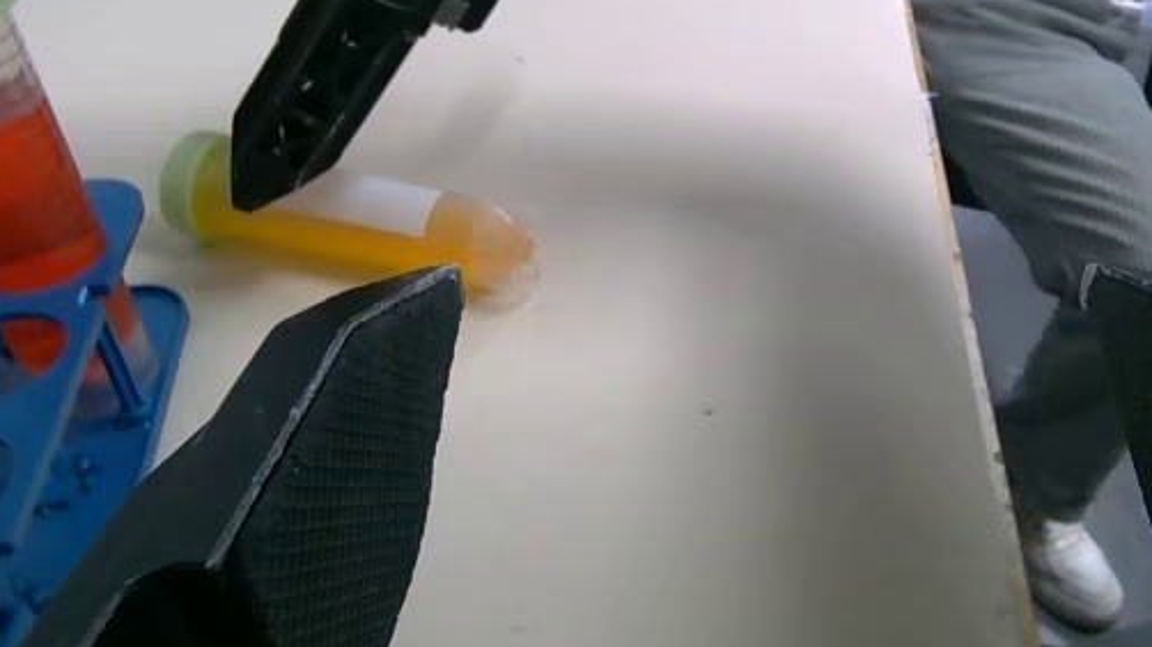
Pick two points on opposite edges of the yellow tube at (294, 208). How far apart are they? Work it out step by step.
Real size ≈ 11.3 cm
Edge pixels: (163, 175), (532, 268)
Size in the image = sqrt((532 - 163)^2 + (268 - 175)^2) = 381 px
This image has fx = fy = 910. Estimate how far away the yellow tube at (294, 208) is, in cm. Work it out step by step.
Depth = focal length * real size / size in the image = 910 * 11.3 / 381 = 27.0 cm
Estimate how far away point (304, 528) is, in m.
0.065
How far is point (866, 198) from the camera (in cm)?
34.3
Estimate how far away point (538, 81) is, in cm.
39.4
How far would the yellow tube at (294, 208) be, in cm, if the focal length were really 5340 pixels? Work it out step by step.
Depth = focal length * real size / size in the image = 5340 * 11.3 / 381 = 158.4 cm
